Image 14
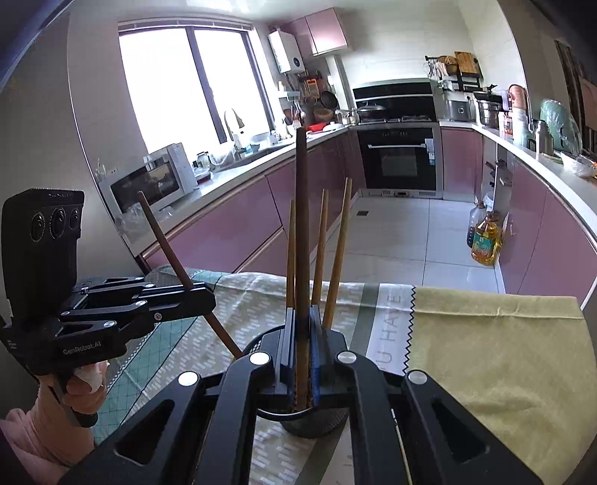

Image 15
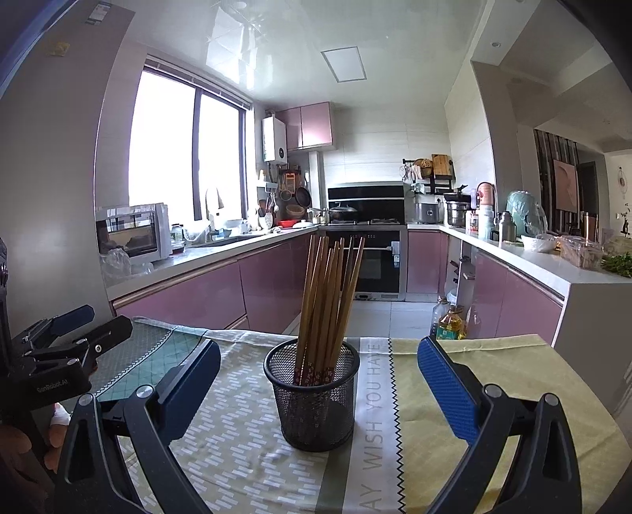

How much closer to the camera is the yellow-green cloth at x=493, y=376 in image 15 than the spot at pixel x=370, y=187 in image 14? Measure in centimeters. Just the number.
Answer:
203
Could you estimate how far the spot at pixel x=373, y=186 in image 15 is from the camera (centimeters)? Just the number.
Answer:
262
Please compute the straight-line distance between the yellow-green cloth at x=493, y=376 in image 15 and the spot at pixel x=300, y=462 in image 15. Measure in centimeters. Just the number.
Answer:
28
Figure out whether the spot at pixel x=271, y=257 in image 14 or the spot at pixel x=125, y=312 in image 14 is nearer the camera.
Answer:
spot at pixel x=125, y=312 in image 14
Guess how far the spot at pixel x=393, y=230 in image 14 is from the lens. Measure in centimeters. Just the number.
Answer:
175
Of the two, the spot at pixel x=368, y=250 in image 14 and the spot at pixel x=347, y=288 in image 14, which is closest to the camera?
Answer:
spot at pixel x=347, y=288 in image 14
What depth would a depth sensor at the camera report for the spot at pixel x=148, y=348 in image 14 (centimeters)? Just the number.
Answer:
33
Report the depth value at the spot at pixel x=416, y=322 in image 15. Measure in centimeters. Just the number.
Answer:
196
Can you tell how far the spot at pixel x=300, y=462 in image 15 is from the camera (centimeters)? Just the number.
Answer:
19
